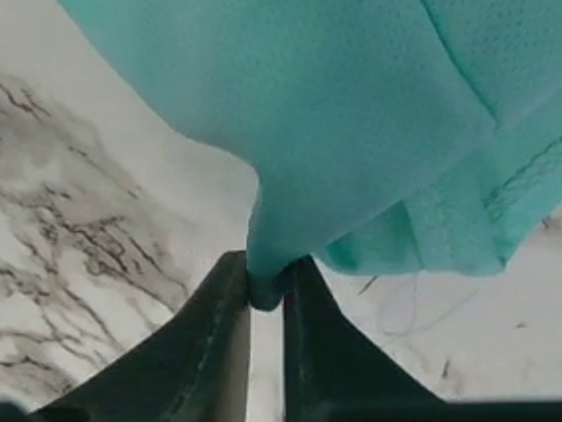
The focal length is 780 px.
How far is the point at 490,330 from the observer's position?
0.622 feet

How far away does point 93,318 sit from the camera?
0.200 m

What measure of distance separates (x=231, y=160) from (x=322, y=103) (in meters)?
0.030

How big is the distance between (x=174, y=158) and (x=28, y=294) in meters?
0.060

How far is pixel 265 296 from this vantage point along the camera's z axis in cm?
14.6

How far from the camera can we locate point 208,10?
135 mm

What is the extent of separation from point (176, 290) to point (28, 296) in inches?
1.52

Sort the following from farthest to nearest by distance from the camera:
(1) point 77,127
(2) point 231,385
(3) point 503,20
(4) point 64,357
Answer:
(4) point 64,357, (1) point 77,127, (3) point 503,20, (2) point 231,385

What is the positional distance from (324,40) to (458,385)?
0.109m

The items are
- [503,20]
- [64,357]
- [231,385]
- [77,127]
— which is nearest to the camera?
[231,385]

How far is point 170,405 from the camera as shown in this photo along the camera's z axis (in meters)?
0.080

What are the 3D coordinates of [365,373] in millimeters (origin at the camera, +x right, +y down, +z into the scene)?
(10, 18, 89)

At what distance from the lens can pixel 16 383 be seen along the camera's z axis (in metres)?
0.220

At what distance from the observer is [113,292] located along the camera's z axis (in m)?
0.193

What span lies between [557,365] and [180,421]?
14.7cm

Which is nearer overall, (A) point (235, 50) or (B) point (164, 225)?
(A) point (235, 50)

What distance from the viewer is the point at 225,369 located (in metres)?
0.094

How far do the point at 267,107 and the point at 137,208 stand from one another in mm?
47

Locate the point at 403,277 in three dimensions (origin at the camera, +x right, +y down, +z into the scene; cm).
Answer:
(2.9, 1.5, 18.1)

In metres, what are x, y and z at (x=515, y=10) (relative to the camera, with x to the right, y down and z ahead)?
(0.040, -0.034, 0.129)

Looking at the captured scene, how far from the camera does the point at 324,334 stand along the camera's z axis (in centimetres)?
10.2

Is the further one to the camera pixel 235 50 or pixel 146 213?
pixel 146 213
